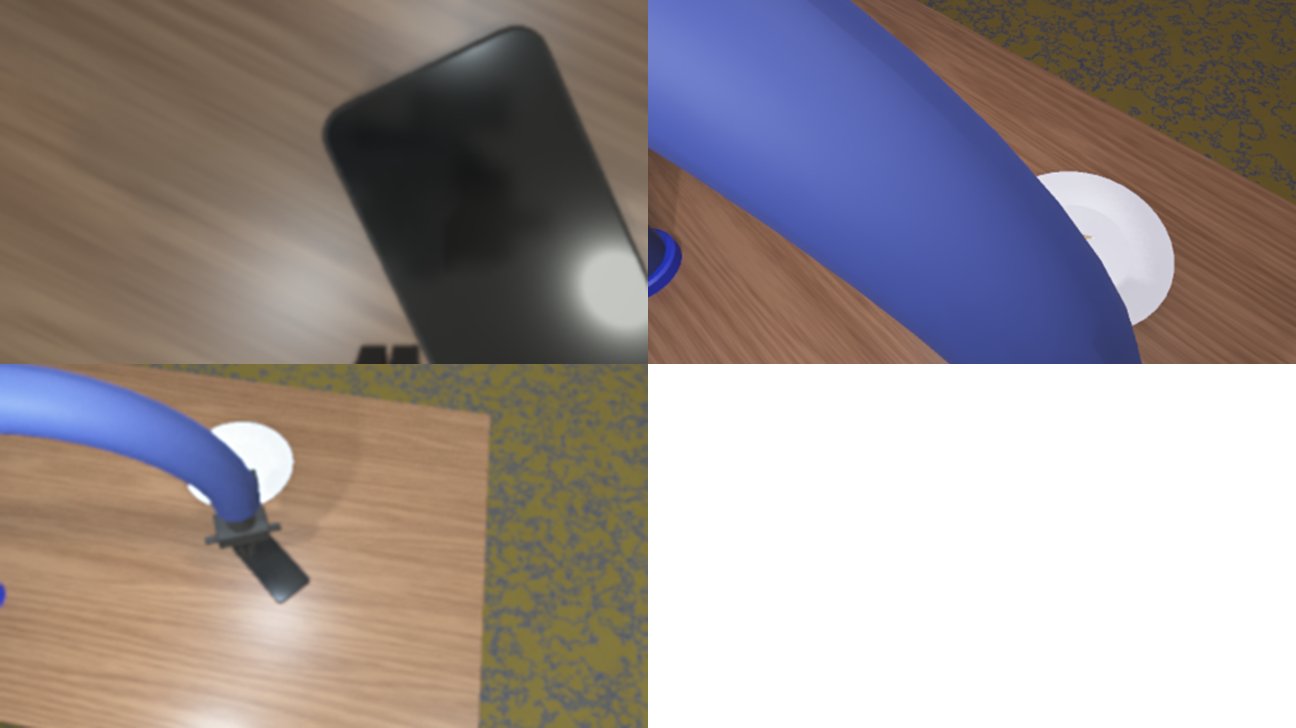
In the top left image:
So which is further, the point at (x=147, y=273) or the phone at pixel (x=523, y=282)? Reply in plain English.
Between the point at (x=147, y=273) and the phone at pixel (x=523, y=282), the more distant from the lens is the point at (x=147, y=273).
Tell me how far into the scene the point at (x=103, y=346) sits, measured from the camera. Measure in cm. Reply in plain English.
The camera sees the point at (x=103, y=346) at a depth of 20.4 centimeters.
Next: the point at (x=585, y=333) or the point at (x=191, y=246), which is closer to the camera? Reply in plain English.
From the camera's viewpoint, the closer of the point at (x=585, y=333) and the point at (x=191, y=246) is the point at (x=585, y=333).
